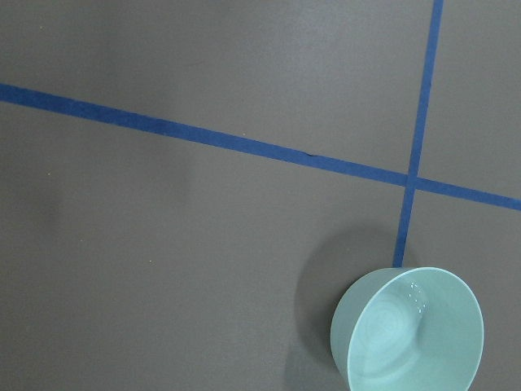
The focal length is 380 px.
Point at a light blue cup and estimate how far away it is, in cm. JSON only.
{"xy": [408, 325], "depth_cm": 31.2}
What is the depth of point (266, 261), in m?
0.27
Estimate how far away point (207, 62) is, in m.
0.25
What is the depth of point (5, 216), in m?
0.22
